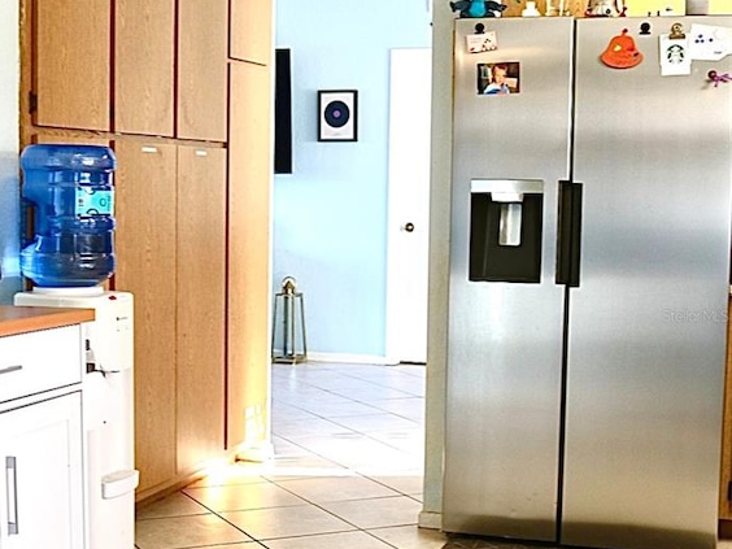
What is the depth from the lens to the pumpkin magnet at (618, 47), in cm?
429.3
